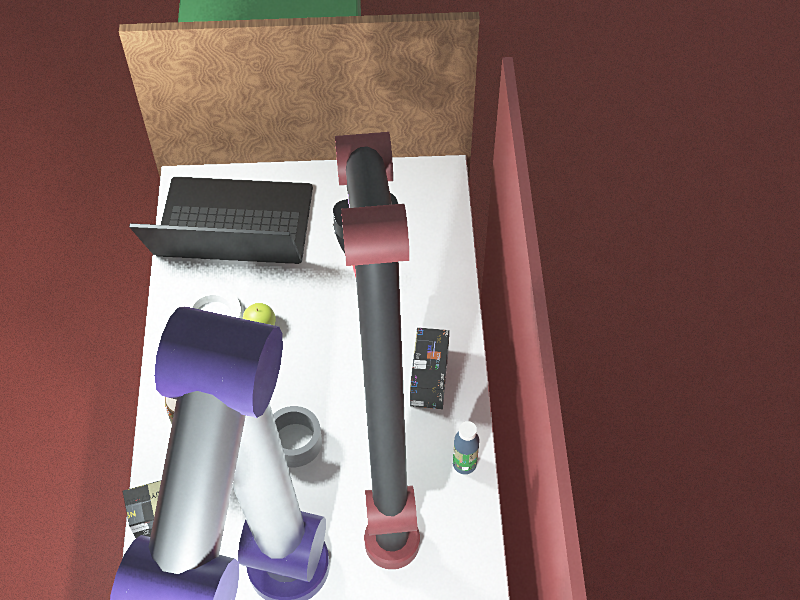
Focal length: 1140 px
Q1. Checking: how far is the laptop at (231, 212) from my camera right now in meters?
A1. 2.35 m

Q2. Please tell me the depth of the box at (429, 368) as seen from the camera. Measure in meters.
A2. 2.07 m

Q3. Calculate the distance from point (431, 346) to the box at (429, 368). Measure in meters.
A3. 0.05 m

Q4. Along the viewing direction, how far away is the bottle at (466, 448) in meters?
A4. 1.95 m

